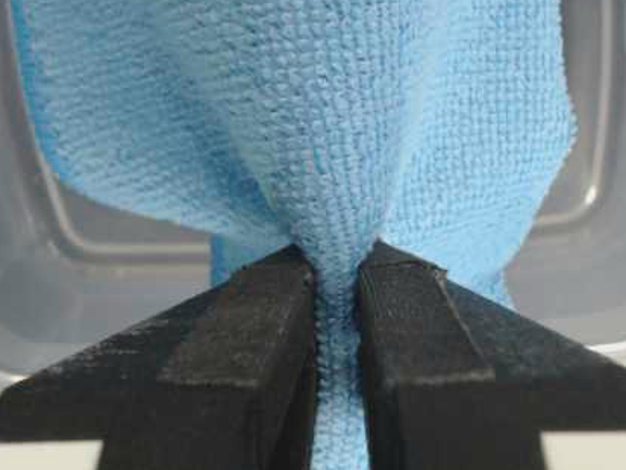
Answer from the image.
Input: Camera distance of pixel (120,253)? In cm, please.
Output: Depth: 28.2 cm.
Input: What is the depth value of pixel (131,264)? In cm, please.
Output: Depth: 28.2 cm.
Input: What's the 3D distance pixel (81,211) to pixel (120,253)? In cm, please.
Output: Best guess: 1.7 cm.
